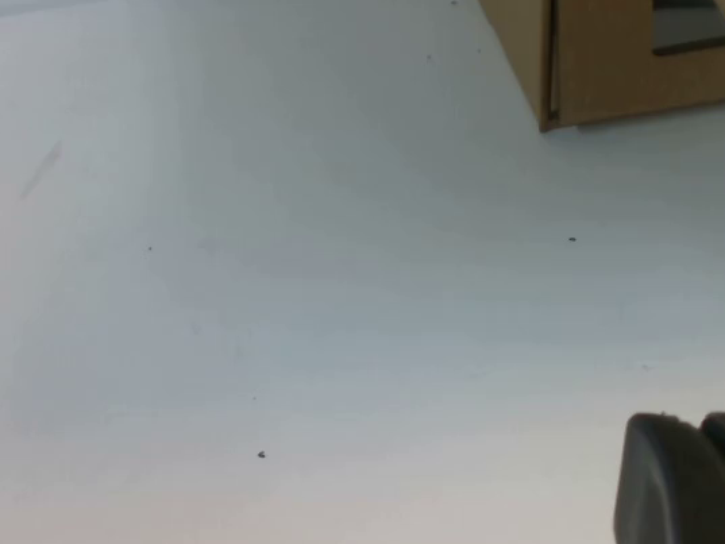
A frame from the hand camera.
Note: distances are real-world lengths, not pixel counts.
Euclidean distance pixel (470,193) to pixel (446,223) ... 1.1 in
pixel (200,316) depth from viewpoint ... 15.2 in
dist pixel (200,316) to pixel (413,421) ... 4.8 in
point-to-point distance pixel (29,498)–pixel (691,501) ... 11.5 in
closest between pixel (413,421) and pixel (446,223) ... pixel (413,421)
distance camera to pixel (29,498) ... 12.6 in
